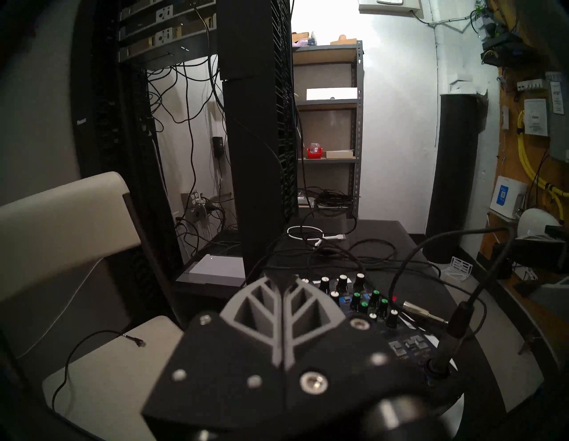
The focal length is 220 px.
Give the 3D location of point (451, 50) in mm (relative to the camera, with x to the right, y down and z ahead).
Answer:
(1234, -1244, 1229)

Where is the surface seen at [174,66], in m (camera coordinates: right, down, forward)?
(-0.473, -0.665, 0.832)

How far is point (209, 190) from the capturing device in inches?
69.72

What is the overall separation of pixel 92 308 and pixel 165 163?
86.4cm

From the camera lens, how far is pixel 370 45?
1.424 metres

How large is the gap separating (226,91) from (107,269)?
3.019ft

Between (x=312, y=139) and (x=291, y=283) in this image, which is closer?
(x=291, y=283)

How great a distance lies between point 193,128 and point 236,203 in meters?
1.200

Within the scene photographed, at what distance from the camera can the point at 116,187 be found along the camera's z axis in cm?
52.3

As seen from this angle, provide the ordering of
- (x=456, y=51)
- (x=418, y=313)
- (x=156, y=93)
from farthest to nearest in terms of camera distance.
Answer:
1. (x=456, y=51)
2. (x=156, y=93)
3. (x=418, y=313)

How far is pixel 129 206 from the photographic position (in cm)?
53.8

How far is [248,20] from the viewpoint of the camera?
0.444 meters

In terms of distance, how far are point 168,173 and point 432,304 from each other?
141.6cm

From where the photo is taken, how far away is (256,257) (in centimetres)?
66.5

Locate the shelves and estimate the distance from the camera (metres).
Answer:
[327, 104], 1.387 metres

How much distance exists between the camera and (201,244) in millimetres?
1536

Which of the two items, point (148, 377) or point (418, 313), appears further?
point (148, 377)

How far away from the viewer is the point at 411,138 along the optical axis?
63.04 inches
